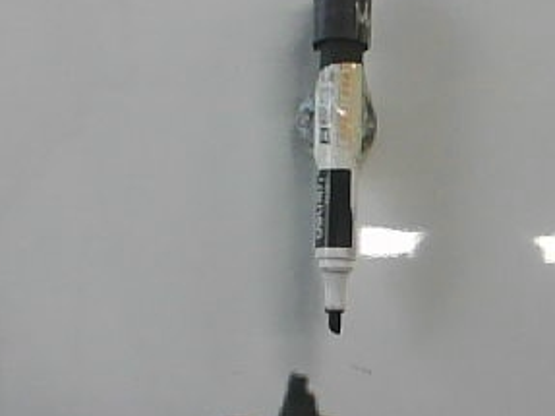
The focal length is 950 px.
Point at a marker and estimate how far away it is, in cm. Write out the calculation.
Location: (341, 2)
Opposite edges: (314, 143), (362, 143)
Apparent size = 362 - 314 = 48 px
True size ~ 1.8 cm
Distance = focal length * true size / apparent size = 950 * 1.8 / 48 = 35.6 cm
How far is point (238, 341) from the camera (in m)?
0.362
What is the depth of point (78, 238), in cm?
36.5
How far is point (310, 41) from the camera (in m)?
0.370
